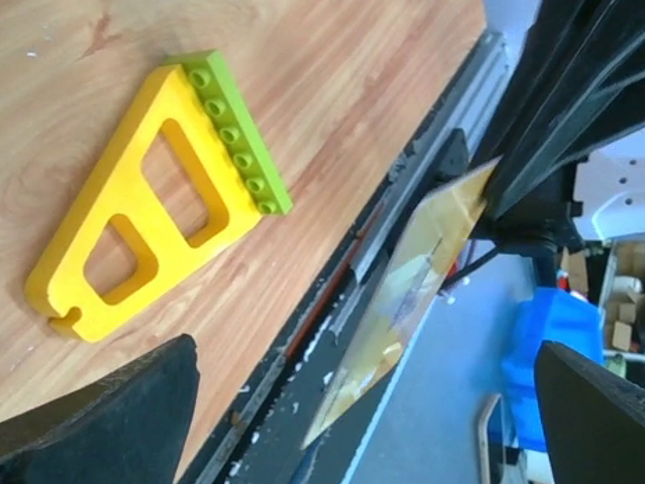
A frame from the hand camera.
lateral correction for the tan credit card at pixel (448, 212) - right
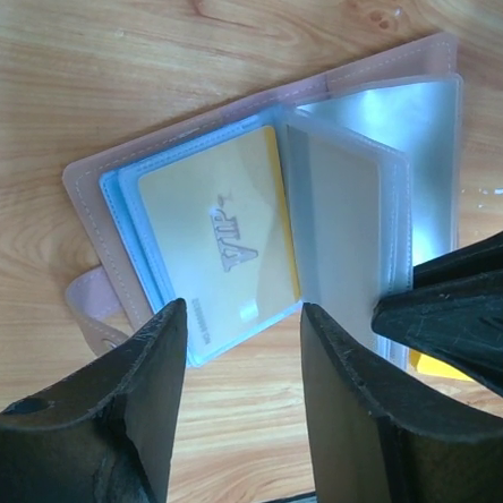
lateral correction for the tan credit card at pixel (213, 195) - left
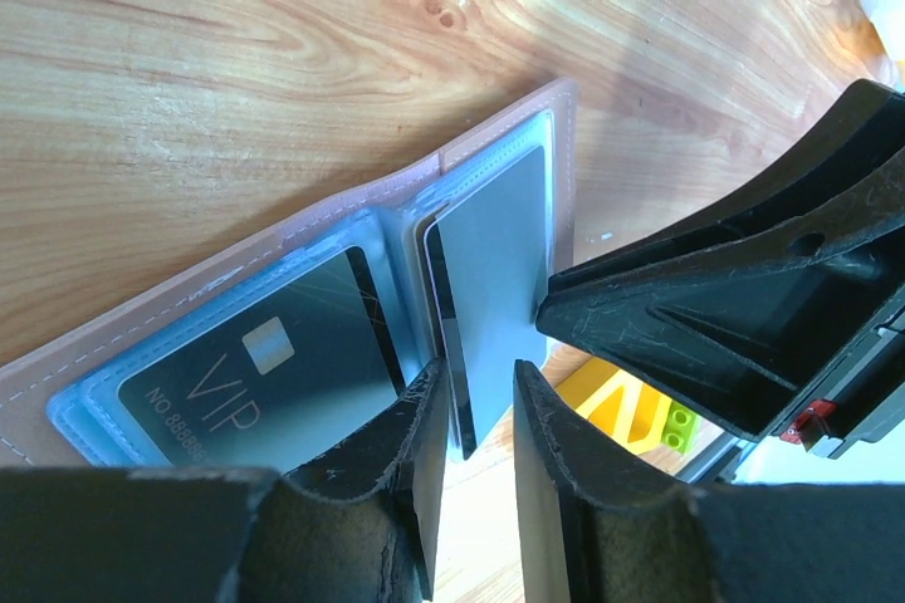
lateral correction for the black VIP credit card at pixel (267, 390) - left
